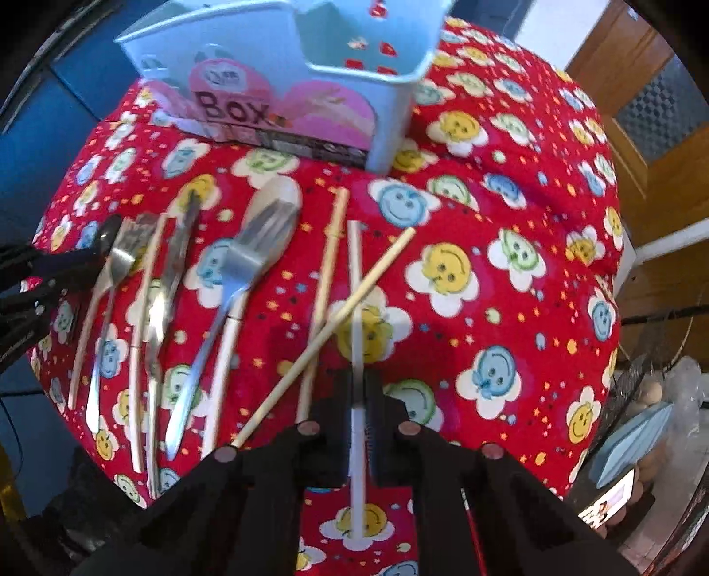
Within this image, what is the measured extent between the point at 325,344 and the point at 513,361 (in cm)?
10.2

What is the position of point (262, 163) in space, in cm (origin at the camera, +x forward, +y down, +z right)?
(14.5, -9.0, -5.7)

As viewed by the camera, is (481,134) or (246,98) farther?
(481,134)

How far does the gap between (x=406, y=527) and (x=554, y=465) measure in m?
0.10

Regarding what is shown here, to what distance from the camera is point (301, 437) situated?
7.3cm

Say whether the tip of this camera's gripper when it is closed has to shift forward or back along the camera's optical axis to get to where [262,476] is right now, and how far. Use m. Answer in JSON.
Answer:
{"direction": "back", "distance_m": 0.073}

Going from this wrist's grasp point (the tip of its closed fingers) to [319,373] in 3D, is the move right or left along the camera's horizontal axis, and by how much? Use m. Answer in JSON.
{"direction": "left", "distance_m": 0.018}

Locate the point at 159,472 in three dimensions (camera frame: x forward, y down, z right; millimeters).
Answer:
(118, 108, -129)

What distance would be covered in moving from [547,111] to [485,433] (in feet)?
0.93

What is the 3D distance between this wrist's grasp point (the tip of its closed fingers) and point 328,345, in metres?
0.02

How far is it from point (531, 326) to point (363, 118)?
142 mm

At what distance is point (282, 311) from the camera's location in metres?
0.13

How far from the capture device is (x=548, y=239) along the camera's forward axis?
0.503ft

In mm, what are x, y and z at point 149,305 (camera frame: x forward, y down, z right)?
(133, -1, -127)

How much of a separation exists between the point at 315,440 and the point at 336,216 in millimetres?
108

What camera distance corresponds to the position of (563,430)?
12.3 cm

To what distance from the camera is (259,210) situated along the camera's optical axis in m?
0.13

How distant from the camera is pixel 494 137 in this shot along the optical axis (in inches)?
5.76

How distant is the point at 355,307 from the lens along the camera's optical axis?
132 mm

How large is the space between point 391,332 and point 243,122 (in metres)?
0.15

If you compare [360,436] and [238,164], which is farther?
[238,164]

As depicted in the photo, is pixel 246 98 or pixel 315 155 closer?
pixel 246 98

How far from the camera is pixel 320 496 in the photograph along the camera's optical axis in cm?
11.9

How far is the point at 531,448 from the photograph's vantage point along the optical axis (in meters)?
0.12

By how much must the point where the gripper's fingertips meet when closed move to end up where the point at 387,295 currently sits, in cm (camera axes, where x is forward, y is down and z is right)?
(0.4, -4.3, 1.4)
